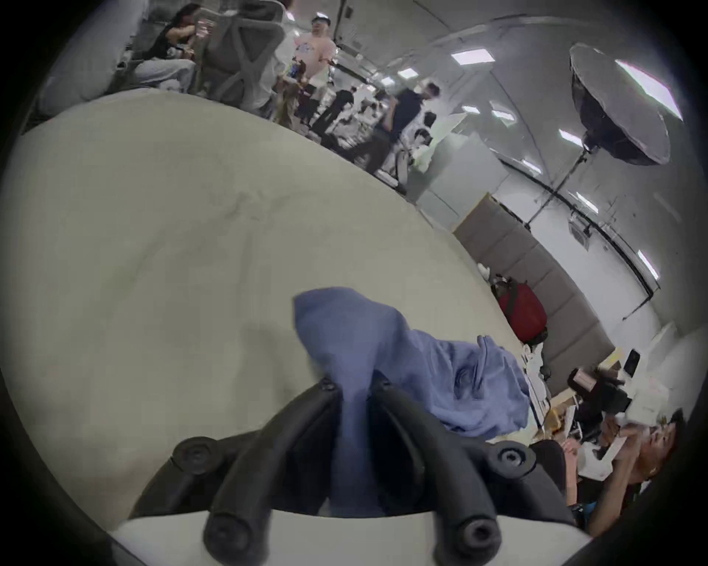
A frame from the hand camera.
How far is the point at (473, 211) to the point at (181, 328) in m?
roughly 1.444 m
What's the distance to the point at (248, 147) from the camera position in m?
The depth is 0.383 m.
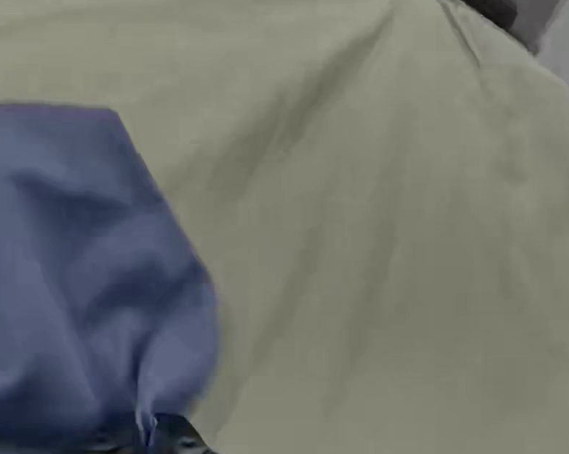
How far is the point at (36, 179) to the point at (356, 90) in m?
roughly 0.186 m
What's the distance to the point at (157, 239) from the camera position in m?
The depth is 0.113 m.
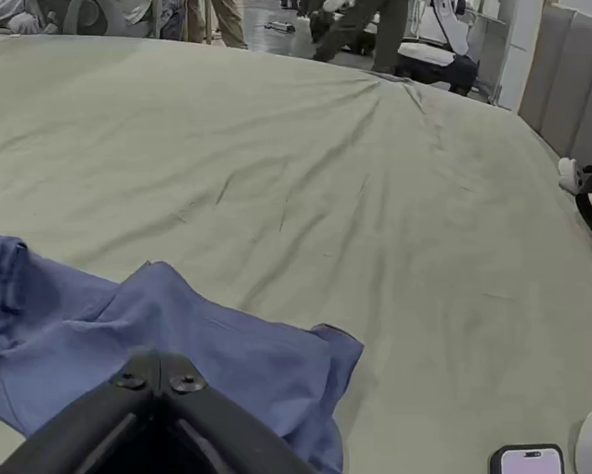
How far is the point at (227, 173) to the point at (366, 188) in m?
roughly 0.183 m
What's the distance to the point at (404, 80) from the camera position in m?
The depth is 0.997 m.
